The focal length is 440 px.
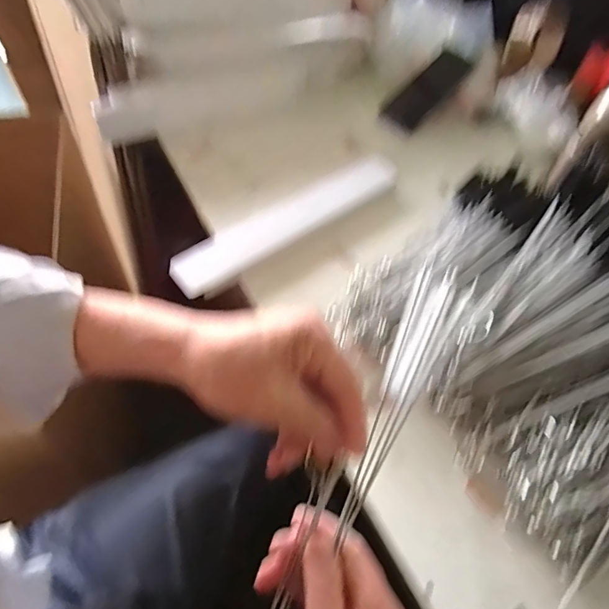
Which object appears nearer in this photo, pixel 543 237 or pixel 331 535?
pixel 331 535

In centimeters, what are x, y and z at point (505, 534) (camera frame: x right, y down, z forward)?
(17.8, 20.5, 39.1)

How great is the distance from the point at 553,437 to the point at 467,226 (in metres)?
0.246

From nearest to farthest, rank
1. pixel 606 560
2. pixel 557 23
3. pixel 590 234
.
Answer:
pixel 606 560
pixel 590 234
pixel 557 23

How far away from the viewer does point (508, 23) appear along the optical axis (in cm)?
79.0

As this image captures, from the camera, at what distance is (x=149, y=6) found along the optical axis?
2.082 ft

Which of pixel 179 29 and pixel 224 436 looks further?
pixel 179 29

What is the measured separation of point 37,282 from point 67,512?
1.061 feet

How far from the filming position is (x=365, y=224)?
0.571 meters

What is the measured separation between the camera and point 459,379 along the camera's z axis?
43.5cm

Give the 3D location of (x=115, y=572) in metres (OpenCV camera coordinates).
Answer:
(-0.184, 0.261, 0.420)

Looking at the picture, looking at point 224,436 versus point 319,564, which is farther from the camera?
point 224,436

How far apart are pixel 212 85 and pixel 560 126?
0.521m

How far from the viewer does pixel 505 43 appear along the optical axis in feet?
2.568

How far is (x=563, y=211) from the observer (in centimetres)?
49.5

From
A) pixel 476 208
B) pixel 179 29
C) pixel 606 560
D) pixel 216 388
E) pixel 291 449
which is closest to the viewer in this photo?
pixel 216 388

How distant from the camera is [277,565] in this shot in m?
0.318

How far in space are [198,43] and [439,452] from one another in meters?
0.650

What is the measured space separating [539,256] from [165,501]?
19.54 inches

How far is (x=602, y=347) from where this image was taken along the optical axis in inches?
16.98

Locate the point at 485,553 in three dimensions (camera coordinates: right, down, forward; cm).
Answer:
(15.6, 21.6, 38.1)

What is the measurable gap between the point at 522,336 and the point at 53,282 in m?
0.412

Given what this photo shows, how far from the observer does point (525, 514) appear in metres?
0.384
